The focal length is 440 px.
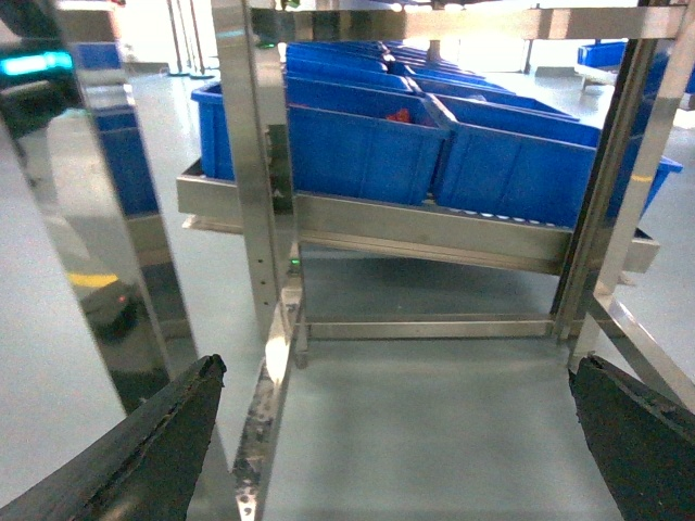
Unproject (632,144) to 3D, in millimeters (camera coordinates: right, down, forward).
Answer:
(447, -203, 696)

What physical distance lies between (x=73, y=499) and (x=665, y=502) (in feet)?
0.305

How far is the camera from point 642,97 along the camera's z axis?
67.3cm

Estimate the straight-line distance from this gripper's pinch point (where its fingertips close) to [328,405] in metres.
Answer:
0.768

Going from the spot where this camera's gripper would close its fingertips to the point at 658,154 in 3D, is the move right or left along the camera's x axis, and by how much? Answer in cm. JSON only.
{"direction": "right", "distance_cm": 47.3}

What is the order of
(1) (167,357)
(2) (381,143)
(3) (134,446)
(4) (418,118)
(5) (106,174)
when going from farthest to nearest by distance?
(4) (418,118) → (2) (381,143) → (1) (167,357) → (5) (106,174) → (3) (134,446)

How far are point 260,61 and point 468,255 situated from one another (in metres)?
0.549

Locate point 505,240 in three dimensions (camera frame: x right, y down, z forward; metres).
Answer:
(0.310, -0.063, 0.895)

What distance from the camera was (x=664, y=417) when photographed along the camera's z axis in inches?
2.93

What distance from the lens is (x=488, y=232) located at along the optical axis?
0.885m

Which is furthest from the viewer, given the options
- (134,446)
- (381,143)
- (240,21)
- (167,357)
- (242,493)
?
(381,143)

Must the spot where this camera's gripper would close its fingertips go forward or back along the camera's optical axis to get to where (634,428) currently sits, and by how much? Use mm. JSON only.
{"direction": "back", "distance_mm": 24}

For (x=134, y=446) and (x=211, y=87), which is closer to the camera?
(x=134, y=446)

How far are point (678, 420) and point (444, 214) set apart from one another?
0.813 meters

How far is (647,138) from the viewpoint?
2.209 feet

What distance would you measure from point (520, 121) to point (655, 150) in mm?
504

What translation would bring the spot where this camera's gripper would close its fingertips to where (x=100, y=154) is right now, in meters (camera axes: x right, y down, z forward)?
(-0.123, -0.075, 0.094)

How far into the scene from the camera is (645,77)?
26.18 inches

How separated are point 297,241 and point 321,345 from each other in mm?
318

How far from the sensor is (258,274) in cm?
85.0

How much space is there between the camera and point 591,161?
0.868 m

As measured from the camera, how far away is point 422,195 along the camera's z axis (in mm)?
894

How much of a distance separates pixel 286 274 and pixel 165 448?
0.721 meters

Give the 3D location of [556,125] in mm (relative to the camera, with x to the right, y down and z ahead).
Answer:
(534, -386, 1146)

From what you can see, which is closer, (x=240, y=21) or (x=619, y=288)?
(x=240, y=21)

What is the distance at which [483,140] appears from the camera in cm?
83.6

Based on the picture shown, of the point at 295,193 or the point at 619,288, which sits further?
the point at 619,288
